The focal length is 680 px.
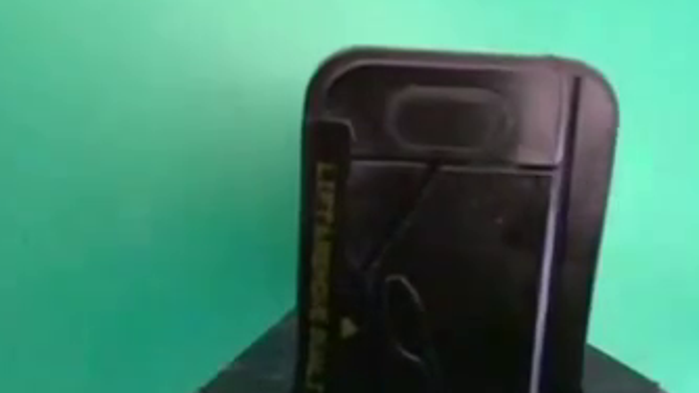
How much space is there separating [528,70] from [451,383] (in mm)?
34

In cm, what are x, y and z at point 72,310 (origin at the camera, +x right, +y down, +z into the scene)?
(-6.5, 2.7, 15.8)

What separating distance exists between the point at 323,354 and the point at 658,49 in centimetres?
14.5

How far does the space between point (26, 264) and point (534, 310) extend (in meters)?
0.13

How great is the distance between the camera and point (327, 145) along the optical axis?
0.234 ft

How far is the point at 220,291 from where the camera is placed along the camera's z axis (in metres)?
0.16

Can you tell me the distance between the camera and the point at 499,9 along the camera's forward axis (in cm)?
17.1

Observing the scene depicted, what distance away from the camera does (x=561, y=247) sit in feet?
0.23

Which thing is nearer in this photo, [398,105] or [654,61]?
[398,105]

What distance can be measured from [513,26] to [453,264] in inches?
4.58

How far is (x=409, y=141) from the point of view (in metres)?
0.07

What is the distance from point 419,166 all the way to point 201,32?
0.348 feet

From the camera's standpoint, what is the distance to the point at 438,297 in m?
0.07

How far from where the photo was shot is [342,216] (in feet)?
0.23

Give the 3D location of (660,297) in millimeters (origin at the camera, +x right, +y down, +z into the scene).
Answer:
(82, 27, 177)

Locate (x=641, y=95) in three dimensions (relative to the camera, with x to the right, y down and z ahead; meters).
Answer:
(0.076, -0.026, 0.176)

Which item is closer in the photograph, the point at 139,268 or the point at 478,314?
the point at 478,314

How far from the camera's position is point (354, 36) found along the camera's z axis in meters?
0.17

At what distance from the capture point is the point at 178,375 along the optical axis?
16.1 centimetres
